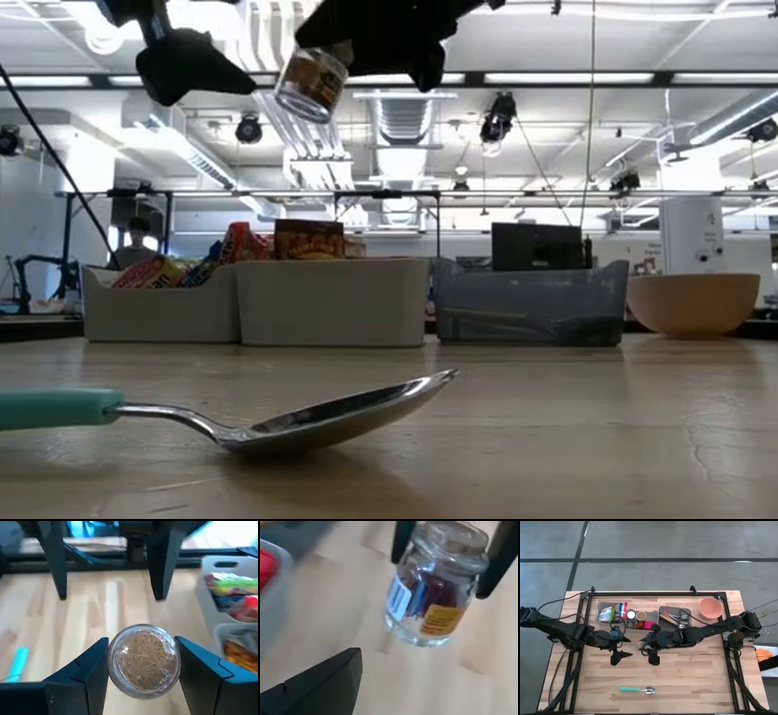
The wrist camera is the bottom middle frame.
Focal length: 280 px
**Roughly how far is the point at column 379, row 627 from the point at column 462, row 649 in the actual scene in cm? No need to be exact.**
Roughly 11 cm.

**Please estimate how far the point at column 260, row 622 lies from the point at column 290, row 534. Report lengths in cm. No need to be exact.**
Roughly 11 cm.

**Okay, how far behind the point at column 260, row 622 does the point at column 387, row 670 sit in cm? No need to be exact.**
Roughly 5 cm.

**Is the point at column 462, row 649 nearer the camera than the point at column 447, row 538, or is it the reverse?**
The point at column 447, row 538.

